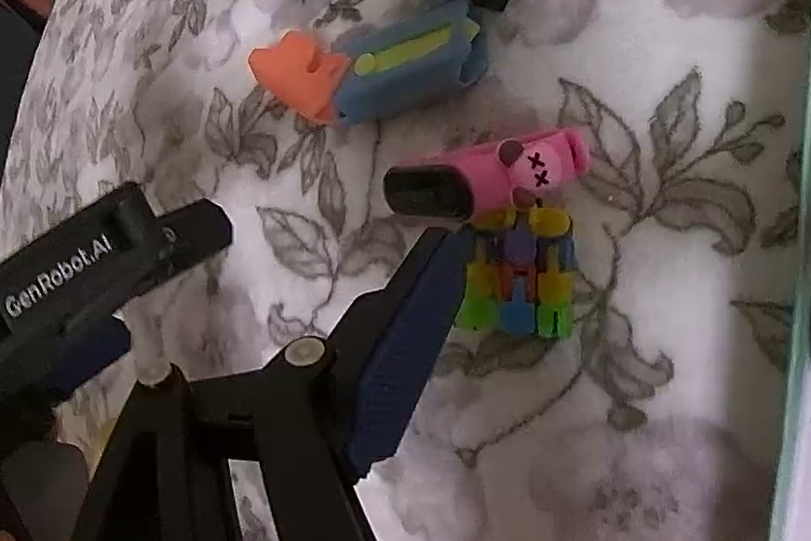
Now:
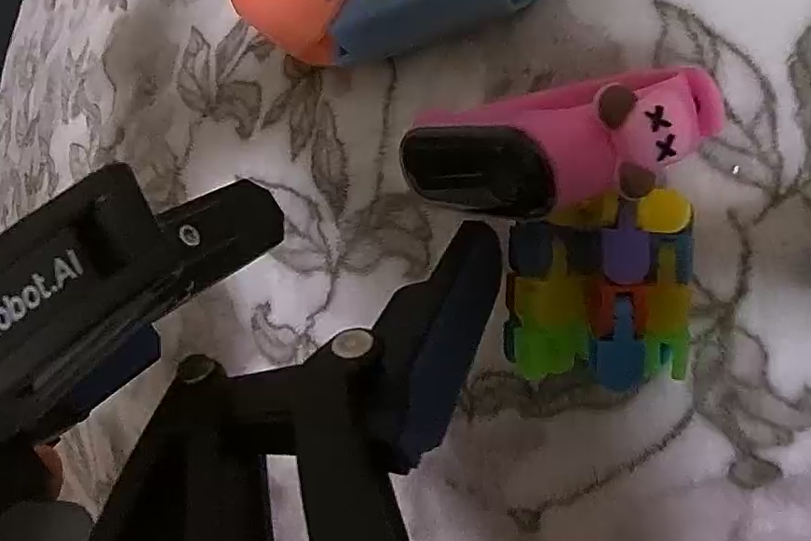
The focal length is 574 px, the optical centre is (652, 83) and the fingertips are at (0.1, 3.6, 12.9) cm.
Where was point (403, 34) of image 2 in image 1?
[386, 103]
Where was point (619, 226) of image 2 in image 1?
[517, 228]
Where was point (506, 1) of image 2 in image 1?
[457, 80]
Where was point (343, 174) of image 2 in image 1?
[342, 205]
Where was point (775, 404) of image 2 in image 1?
[639, 365]
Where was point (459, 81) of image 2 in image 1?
[426, 137]
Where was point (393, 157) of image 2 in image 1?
[378, 191]
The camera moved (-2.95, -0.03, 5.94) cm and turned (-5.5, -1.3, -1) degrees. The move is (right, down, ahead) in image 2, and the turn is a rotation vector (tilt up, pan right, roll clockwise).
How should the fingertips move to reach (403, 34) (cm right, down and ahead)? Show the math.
Match in image 1: (386, 103)
Lens distortion: too large to triangulate
Depth ≈ 15.1 cm
Right of the camera ≈ -7.0 cm
Down from the camera ≈ -1.4 cm
Offset = (right, down, depth) − fingertips = (-7.0, -1.4, 15.1) − (0.1, 3.6, 12.9) = (-7.1, -5.0, 2.2) cm
Between the fingers? no
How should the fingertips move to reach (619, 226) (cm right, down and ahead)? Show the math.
Match in image 1: (517, 228)
Lens distortion: small
With the camera's turn undone = (517, 228) rotated by (5.5, 1.3, 1) degrees = (531, 168)
Disparity in x = 531 − 619 = -88 px
Pixels from centre = 531 − 652 = -121 px
Depth = (focal length × move right − pixels from centre × move ahead) / disparity = (574 × (-2.95) − (-121) × 5.94) / (-88) = (-1693.3 − (-718.74)) / (-88) = -974.56 / (-88) = 11.1 cm
Right of the camera = (x − centre x) × depth / focal length = (619 − 652) × 11.1 / 574 = -0.6 cm
Down from the camera = (y − centre y) × depth / focal length = (226 − 83) × 11.1 / 574 = 2.8 cm
Offset = (right, down, depth) − fingertips = (-0.6, 2.8, 11.1) − (0.1, 3.6, 12.9) = (-0.7, -0.8, -1.8) cm
Between the fingers? maybe
